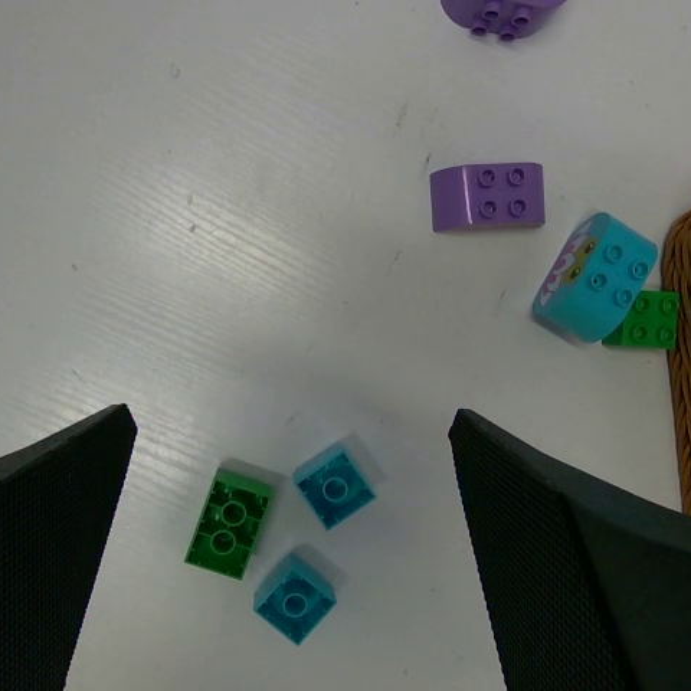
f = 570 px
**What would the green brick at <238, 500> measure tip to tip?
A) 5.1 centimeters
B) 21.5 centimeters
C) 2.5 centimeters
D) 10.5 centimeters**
A)

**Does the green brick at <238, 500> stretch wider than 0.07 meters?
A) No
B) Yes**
A)

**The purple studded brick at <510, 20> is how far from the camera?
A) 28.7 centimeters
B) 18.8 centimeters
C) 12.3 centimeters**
A)

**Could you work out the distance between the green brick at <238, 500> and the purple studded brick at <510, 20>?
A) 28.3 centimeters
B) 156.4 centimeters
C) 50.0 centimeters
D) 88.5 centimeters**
A)

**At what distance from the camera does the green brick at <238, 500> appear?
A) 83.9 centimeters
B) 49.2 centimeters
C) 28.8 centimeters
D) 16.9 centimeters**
C)

